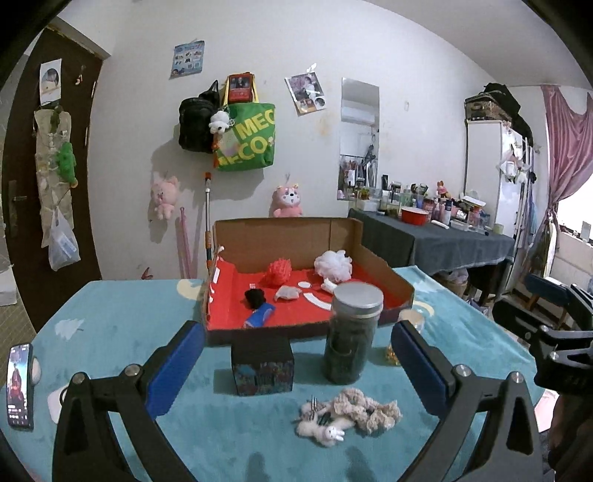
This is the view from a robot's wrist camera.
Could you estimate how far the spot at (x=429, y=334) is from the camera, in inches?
13.5 inches
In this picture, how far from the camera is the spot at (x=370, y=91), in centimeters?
119.6 centimeters
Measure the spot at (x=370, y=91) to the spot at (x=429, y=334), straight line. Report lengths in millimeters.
1556 millimeters
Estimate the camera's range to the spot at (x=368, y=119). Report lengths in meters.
1.271 meters
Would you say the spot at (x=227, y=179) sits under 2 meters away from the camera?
yes
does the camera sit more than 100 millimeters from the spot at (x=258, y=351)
yes
